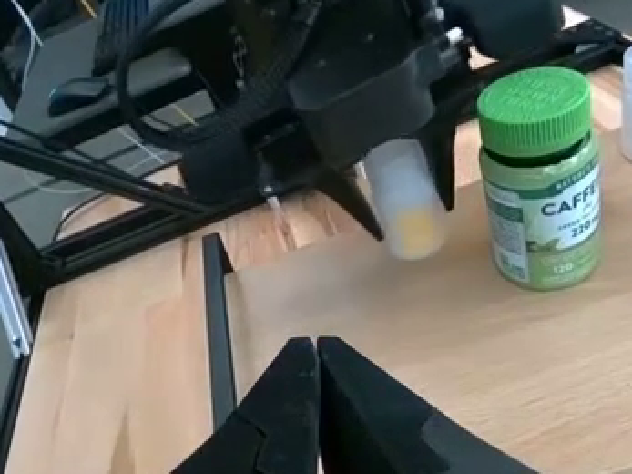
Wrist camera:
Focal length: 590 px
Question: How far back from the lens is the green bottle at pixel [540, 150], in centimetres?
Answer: Approximately 23.7 centimetres

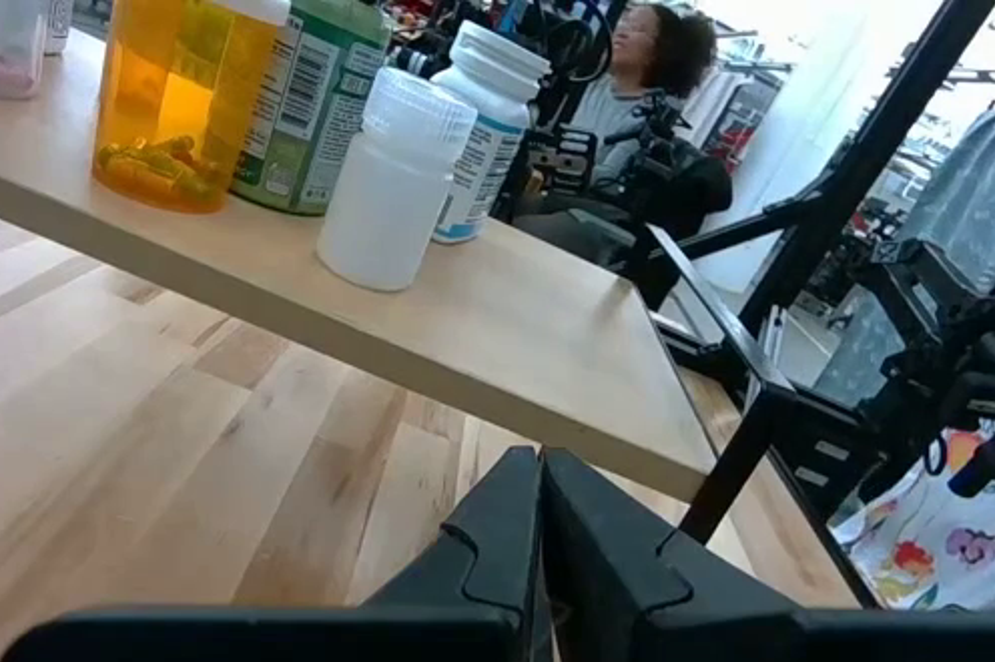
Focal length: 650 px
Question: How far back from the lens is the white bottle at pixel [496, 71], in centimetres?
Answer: Approximately 25.5 centimetres

